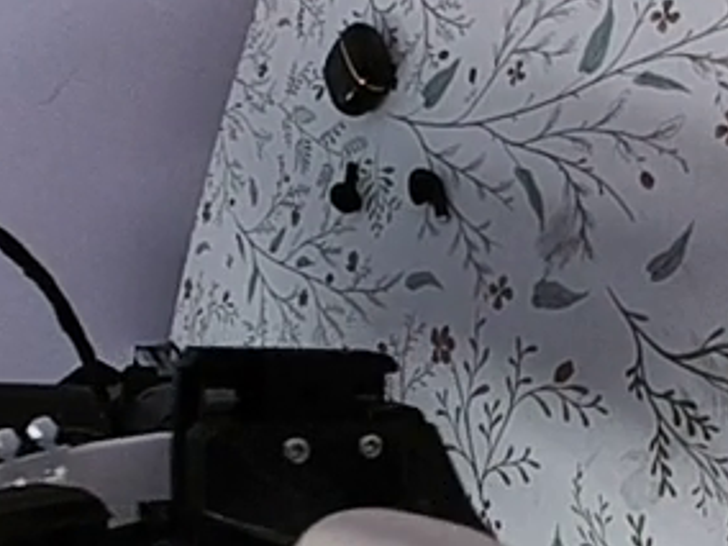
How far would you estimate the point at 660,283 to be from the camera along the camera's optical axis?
1.020 feet

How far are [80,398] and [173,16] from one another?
514 mm

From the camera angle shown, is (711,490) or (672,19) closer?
(711,490)

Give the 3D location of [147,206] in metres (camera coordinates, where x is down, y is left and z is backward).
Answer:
(-0.060, 0.192, -0.763)

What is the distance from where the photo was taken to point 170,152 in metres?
0.760

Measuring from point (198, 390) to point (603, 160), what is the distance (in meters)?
0.197

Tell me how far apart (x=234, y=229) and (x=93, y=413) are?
372 millimetres

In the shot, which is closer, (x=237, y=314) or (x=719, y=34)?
(x=719, y=34)

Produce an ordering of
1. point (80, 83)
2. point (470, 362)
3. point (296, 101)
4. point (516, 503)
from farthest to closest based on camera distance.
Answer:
point (80, 83) > point (296, 101) > point (470, 362) > point (516, 503)

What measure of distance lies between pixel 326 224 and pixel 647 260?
0.806 ft

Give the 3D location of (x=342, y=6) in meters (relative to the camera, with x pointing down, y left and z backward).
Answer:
(-0.172, 0.018, -0.552)

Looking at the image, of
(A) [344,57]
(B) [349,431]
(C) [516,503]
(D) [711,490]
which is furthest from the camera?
(A) [344,57]

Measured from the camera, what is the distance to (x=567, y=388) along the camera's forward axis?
1.126ft

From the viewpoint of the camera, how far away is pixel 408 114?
0.466 meters

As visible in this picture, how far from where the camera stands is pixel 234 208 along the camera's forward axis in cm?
64.5

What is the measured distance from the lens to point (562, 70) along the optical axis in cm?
37.2

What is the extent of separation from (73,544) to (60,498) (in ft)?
0.036

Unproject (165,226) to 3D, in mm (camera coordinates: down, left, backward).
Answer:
(-43, 179, -778)

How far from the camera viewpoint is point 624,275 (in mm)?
325

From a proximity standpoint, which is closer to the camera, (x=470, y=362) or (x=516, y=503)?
(x=516, y=503)

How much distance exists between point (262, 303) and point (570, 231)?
0.279m

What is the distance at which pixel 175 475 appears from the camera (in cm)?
22.1

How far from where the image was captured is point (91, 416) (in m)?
0.275
